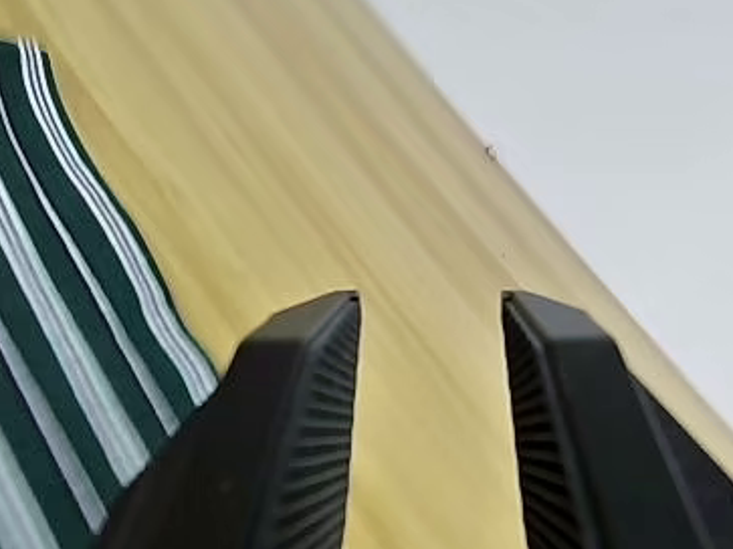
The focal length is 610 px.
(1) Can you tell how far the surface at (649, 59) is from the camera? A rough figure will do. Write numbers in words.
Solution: fifty-three centimetres
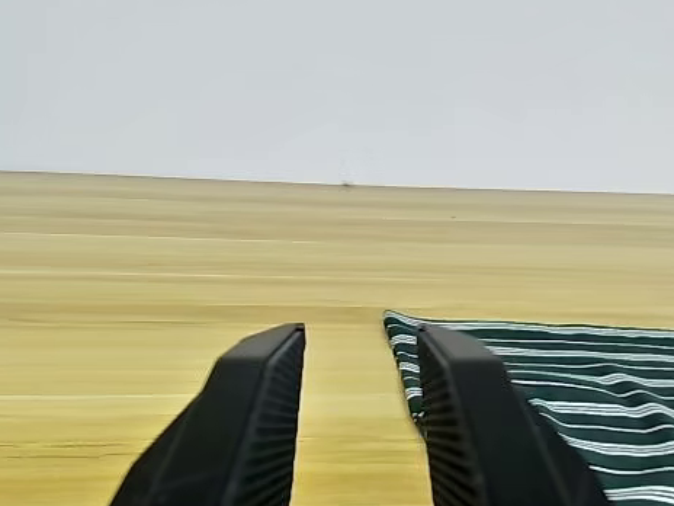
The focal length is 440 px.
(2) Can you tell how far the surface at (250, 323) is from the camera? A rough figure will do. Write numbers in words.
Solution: thirty-four centimetres
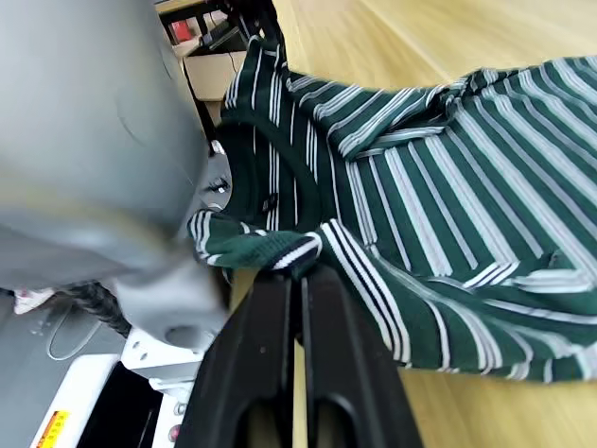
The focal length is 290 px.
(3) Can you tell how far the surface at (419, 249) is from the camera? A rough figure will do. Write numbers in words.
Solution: seventeen centimetres
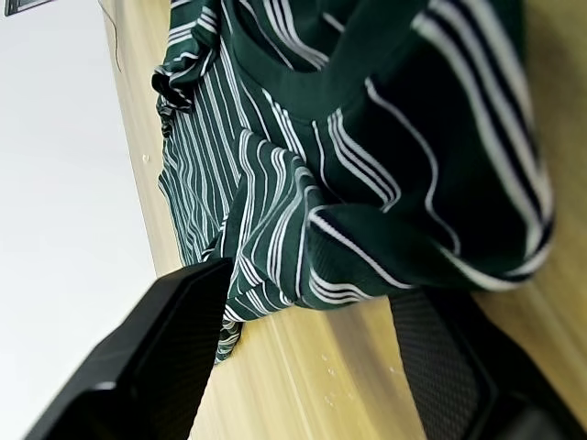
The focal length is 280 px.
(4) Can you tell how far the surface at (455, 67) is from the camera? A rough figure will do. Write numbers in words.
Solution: six centimetres
